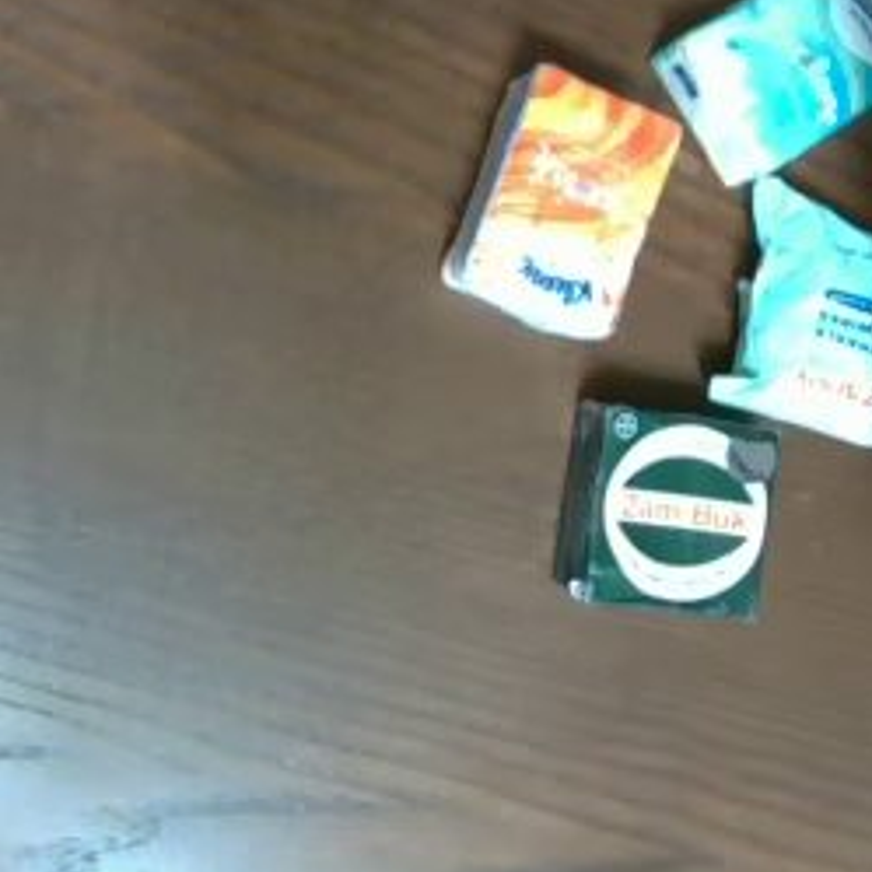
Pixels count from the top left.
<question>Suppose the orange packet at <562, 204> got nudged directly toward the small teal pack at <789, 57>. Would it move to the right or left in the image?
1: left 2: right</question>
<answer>2</answer>
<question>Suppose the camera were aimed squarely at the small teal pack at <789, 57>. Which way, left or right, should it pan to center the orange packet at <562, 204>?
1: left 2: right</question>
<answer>1</answer>
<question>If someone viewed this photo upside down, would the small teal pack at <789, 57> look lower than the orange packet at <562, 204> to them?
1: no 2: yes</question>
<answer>2</answer>
